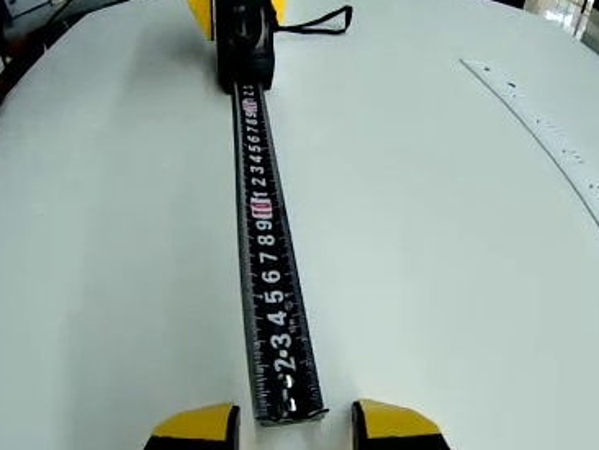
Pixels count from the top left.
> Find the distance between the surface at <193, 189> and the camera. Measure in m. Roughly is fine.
0.19
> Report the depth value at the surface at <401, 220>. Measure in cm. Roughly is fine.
18
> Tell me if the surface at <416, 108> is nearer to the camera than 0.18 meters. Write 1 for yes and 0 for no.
0
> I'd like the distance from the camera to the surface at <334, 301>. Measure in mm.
152
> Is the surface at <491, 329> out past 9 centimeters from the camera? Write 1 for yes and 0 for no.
1
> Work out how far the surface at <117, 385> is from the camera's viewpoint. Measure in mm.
123
